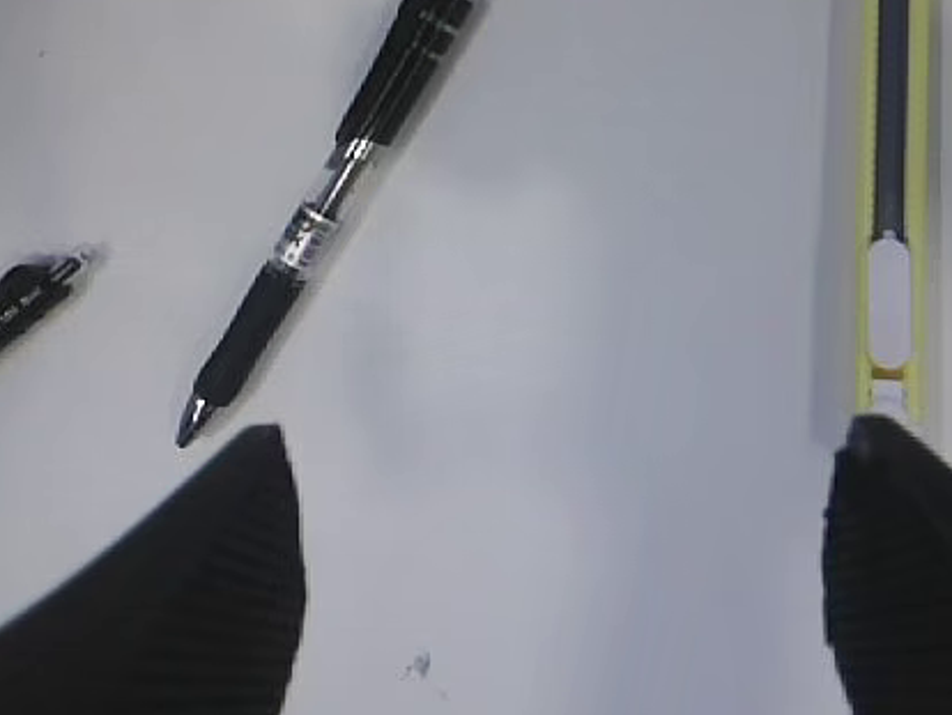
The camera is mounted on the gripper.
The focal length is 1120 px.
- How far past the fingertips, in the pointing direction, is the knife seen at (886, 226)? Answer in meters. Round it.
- Looking down the gripper's axis, the fingertips are behind the knife seen at (886, 226) by 0.12 m.
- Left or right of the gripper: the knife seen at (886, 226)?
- In this image, the knife seen at (886, 226) sits on the gripper's right.
